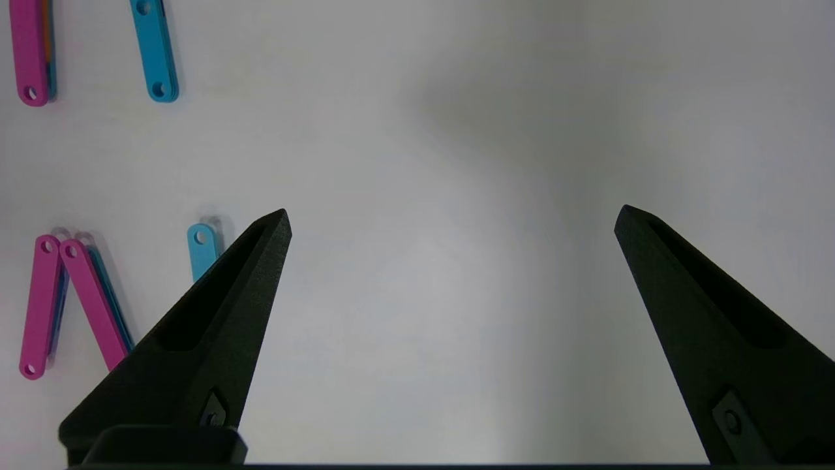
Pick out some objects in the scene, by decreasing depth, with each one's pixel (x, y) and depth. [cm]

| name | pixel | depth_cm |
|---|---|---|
| pink plastic strip | [43, 295] | 32.7 |
| blue plastic strip | [98, 265] | 32.5 |
| pink plastic strip | [74, 255] | 31.9 |
| blue plastic strip | [201, 239] | 30.3 |
| pink plastic strip | [40, 78] | 28.8 |
| blue plastic strip | [152, 31] | 27.3 |

